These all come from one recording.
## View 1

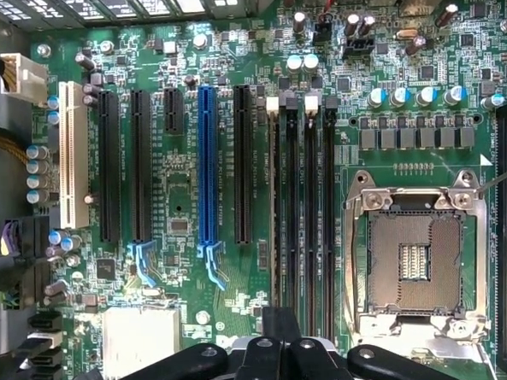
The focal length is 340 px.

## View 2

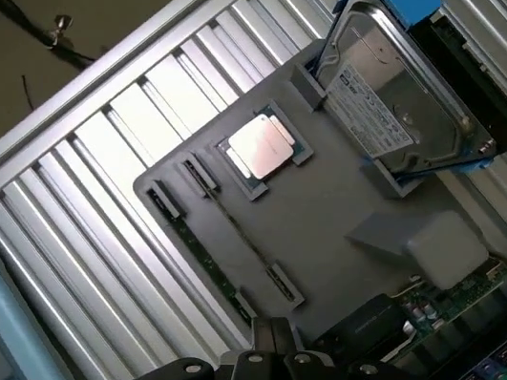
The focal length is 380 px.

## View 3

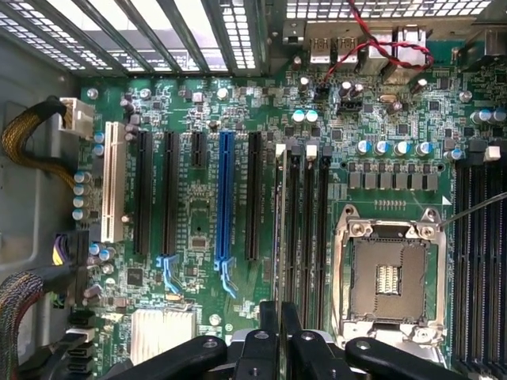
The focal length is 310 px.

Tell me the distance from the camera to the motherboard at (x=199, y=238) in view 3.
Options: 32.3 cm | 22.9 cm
22.9 cm
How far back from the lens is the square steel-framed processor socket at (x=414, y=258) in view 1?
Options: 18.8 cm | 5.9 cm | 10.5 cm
18.8 cm
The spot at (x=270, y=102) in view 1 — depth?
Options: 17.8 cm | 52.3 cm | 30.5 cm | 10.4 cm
17.8 cm
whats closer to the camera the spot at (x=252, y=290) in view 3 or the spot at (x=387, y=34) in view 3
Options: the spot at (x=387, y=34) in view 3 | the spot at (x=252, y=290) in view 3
the spot at (x=387, y=34) in view 3
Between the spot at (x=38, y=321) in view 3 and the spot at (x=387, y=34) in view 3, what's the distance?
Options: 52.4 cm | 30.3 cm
30.3 cm
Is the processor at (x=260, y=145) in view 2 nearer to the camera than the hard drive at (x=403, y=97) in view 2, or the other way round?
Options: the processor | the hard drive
the hard drive
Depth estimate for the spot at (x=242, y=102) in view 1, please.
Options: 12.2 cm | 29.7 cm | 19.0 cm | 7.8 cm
19.0 cm
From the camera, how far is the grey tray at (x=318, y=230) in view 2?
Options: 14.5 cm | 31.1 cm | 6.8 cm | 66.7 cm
31.1 cm
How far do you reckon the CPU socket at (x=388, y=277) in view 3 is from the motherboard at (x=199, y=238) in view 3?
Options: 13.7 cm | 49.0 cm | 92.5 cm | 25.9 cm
13.7 cm
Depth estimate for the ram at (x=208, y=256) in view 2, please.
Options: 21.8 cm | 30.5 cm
30.5 cm
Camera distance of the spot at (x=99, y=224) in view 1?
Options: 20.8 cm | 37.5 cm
20.8 cm
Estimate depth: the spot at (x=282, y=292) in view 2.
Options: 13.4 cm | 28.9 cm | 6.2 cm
28.9 cm
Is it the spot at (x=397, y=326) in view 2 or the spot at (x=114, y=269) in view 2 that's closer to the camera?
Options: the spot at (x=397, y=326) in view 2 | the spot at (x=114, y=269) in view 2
the spot at (x=397, y=326) in view 2
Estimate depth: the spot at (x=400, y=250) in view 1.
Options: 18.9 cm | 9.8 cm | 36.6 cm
18.9 cm
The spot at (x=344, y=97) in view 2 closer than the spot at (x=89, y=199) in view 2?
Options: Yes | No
Yes
